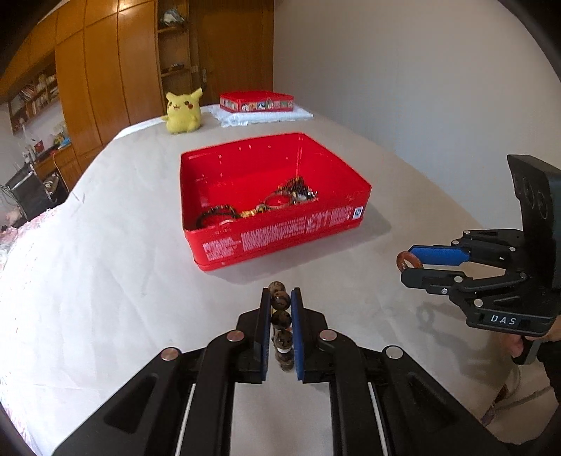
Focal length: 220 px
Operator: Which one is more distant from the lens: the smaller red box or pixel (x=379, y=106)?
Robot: pixel (x=379, y=106)
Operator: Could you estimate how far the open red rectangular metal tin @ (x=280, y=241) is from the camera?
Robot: 26.5 cm
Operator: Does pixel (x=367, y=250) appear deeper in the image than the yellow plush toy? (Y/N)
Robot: N
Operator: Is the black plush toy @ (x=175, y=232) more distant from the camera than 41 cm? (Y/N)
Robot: I don't see a black plush toy.
